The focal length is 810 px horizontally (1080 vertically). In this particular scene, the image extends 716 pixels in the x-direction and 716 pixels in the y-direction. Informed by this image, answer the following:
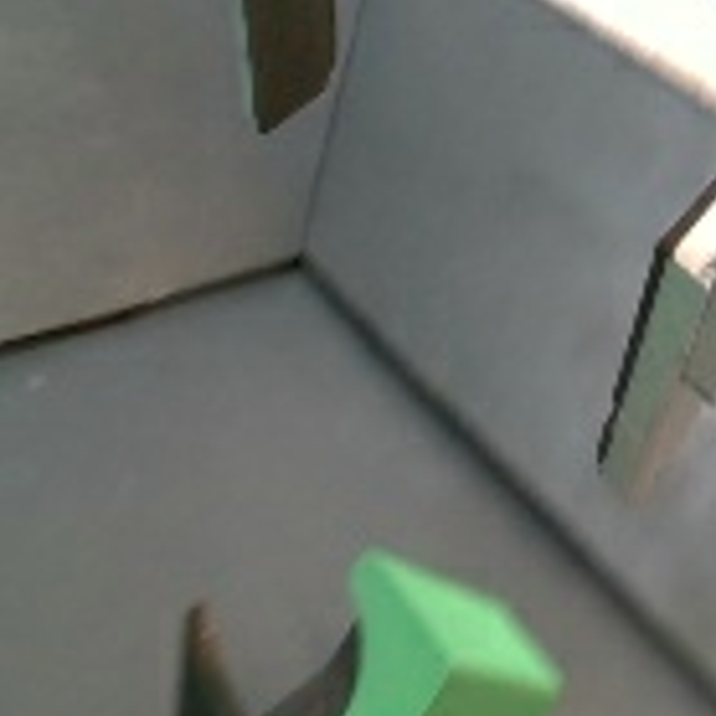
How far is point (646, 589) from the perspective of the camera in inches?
15.31

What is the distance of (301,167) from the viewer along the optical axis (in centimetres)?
53.8

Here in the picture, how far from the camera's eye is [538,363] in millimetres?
447

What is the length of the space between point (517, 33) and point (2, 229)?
1.059 ft

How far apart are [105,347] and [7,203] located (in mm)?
72

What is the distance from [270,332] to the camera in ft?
1.595

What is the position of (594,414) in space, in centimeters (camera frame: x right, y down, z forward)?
(12.7, 2.3, 42.6)

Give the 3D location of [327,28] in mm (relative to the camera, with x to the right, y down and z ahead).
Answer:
(-6, -51, 168)

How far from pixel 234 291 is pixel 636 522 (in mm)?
257

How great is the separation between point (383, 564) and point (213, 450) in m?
0.204

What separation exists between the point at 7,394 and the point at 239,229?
0.527ft

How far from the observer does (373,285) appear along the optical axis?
1.653ft

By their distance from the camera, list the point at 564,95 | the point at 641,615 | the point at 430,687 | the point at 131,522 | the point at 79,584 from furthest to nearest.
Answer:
1. the point at 564,95
2. the point at 641,615
3. the point at 131,522
4. the point at 79,584
5. the point at 430,687

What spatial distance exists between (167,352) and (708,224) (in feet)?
1.236

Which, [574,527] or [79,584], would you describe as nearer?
[79,584]

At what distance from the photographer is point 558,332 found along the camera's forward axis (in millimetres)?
449

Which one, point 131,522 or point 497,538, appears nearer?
point 131,522

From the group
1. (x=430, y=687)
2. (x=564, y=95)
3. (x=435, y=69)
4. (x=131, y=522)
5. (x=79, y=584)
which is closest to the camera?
(x=430, y=687)

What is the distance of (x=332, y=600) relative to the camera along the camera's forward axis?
360mm

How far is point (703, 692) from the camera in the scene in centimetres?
37.3

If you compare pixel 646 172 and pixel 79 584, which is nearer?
pixel 79 584

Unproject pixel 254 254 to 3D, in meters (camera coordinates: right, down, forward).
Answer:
(-0.063, -0.048, 0.508)

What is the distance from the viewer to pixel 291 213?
529 millimetres
